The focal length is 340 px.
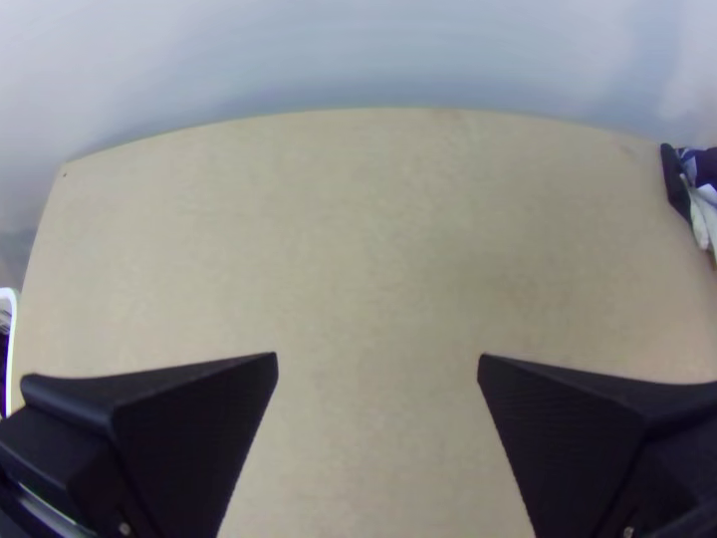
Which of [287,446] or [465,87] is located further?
[465,87]

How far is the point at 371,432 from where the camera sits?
25.5cm

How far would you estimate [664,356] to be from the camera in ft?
0.886

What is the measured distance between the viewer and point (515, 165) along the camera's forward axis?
366 millimetres

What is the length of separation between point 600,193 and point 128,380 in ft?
1.584

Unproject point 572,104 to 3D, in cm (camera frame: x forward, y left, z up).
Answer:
(43.5, -34.4, 27.3)

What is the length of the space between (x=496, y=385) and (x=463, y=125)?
0.377 m

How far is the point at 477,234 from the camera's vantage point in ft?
1.073

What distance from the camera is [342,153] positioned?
36.6 centimetres

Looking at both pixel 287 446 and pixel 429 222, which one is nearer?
pixel 287 446

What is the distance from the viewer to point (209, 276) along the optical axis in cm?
30.8

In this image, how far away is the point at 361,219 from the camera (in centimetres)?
33.2

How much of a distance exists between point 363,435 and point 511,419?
7.79 inches

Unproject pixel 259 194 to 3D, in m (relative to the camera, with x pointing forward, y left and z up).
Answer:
(0.345, 0.104, 0.078)

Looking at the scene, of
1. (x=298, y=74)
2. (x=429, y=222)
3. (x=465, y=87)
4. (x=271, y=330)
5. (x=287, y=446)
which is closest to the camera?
(x=287, y=446)

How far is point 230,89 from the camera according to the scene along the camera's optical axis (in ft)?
1.236

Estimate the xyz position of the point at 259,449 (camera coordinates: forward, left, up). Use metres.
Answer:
(0.247, 0.083, -0.148)

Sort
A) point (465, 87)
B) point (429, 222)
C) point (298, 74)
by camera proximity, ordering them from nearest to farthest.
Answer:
1. point (429, 222)
2. point (298, 74)
3. point (465, 87)

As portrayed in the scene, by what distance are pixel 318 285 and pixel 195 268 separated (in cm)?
12.5

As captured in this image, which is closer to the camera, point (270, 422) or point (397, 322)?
point (270, 422)

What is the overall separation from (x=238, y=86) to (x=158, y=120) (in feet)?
0.423

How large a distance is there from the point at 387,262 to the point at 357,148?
143mm

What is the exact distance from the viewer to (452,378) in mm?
273
